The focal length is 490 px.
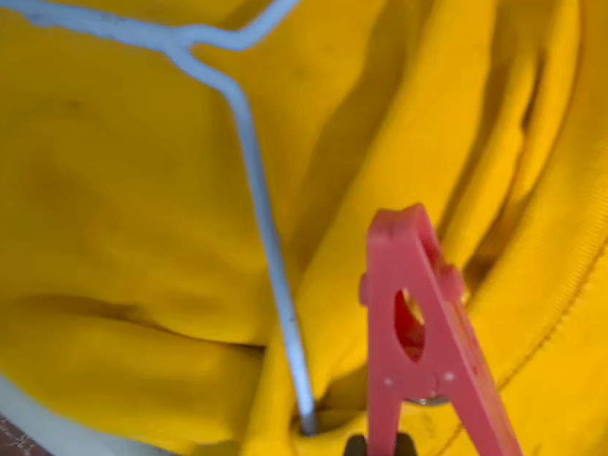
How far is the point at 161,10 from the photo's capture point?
0.13 m

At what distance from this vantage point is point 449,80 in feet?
0.36

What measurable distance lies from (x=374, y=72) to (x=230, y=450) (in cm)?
12.2

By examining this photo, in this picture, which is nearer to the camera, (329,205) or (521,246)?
(521,246)

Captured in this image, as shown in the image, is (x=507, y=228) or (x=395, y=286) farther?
(x=507, y=228)

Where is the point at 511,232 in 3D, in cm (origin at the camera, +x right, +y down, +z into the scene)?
(5.2, 0.1, 11.6)

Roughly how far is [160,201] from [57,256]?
35 millimetres

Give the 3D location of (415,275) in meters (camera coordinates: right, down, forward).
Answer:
(0.018, 0.007, 0.074)

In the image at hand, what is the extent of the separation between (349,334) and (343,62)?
2.70 inches

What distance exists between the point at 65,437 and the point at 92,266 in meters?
0.08

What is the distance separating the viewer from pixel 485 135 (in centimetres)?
11.3

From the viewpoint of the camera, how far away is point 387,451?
87mm

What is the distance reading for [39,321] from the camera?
16.7 centimetres

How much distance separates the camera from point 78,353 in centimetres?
16.8

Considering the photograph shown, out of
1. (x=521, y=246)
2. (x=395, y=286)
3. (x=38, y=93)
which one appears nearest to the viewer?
(x=395, y=286)

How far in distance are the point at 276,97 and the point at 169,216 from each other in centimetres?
5.3

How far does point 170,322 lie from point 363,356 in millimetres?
65

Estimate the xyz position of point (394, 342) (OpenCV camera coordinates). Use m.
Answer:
(0.015, 0.017, 0.079)

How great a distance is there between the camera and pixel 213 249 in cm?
15.7

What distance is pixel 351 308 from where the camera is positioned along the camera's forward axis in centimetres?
13.2

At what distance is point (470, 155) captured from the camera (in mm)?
114

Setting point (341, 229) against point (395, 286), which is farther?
point (341, 229)

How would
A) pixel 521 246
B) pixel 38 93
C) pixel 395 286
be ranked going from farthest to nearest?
pixel 38 93, pixel 521 246, pixel 395 286
